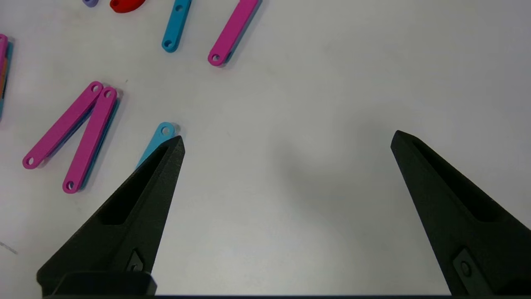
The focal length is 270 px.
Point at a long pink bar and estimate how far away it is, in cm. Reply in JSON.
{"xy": [80, 107], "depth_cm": 31.6}
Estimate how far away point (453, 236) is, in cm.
8.4
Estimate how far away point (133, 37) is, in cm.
34.3
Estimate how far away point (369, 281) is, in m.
0.25
